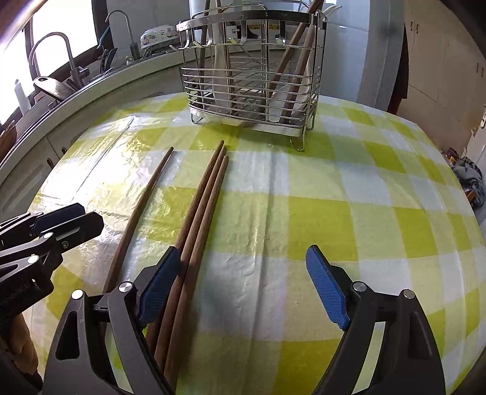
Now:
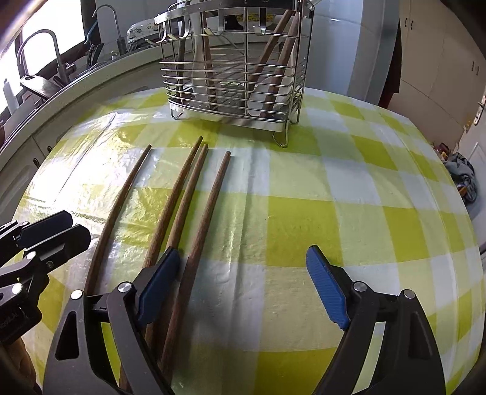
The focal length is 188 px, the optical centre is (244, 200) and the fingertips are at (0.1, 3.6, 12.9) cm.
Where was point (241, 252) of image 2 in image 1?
[265, 246]
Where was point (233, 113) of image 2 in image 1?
[253, 119]
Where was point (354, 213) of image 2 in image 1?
[367, 213]
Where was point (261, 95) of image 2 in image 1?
[279, 102]
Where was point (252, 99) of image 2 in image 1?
[272, 106]
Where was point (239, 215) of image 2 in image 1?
[261, 213]
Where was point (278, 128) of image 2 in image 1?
[296, 133]
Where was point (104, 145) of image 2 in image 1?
[124, 147]
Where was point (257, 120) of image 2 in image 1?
[276, 126]
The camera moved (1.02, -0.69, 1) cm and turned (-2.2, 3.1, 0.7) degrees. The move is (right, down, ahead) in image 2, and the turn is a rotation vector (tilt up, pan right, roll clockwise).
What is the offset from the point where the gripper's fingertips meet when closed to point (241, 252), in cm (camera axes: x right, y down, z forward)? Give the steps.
In image 1: (265, 246)
Lens distortion: small
With the camera's turn undone = (265, 246) rotated by (2.2, -3.1, -0.7) degrees = (255, 238)
Shift in x = 255 − 241 = 14 px
Pixels from centre = 255 − 244 = 11 px
Depth = (focal length × move right − pixels from centre × move ahead) ÷ shift = (188 × 1.02 − 11 × 1) ÷ 14 = (191.76 − 11) ÷ 14 = 180.76 ÷ 14 = 12.9 cm
Right of the camera = (x − centre x) × depth ÷ focal length = (241 − 244) × 12.9 ÷ 188 = -0.2 cm
Down from the camera = (y − centre y) × depth ÷ focal length = (252 − 200) × 12.9 ÷ 188 = 3.6 cm
Offset = (right, down, depth) − fingertips = (-0.2, 3.6, 12.9) − (0.1, 3.6, 12.9) = (-0.3, 0.0, 0.0) cm
Between the fingers? yes
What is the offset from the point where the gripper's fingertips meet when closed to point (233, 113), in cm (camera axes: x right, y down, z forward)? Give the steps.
In image 1: (253, 119)
Lens distortion: small
With the camera's turn undone = (253, 119) rotated by (2.2, -3.1, -0.7) degrees = (242, 110)
Shift in x = 242 − 233 = 9 px, too small to triangulate
Estimated depth ≈ 17.4 cm
Right of the camera ≈ -1.1 cm
Down from the camera ≈ -8.7 cm
Offset = (right, down, depth) − fingertips = (-1.1, -8.7, 17.4) − (0.1, 3.6, 12.9) = (-1.2, -12.3, 4.5) cm
Between the fingers? no
